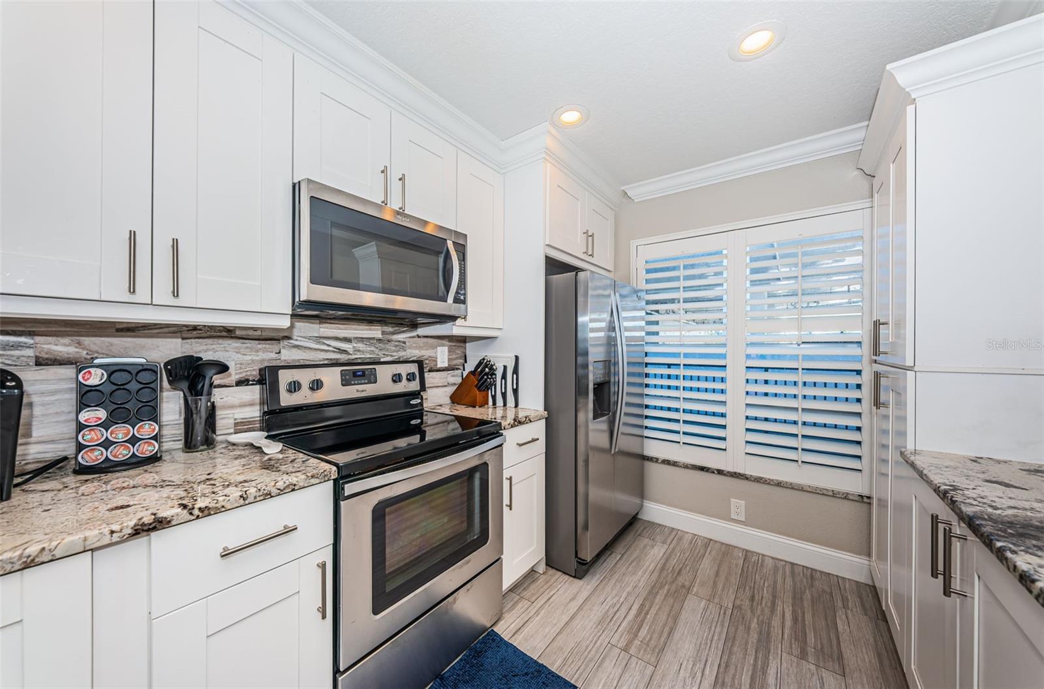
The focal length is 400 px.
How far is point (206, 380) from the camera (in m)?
1.34
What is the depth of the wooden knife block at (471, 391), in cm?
238.7
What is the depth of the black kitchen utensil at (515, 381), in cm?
240.8
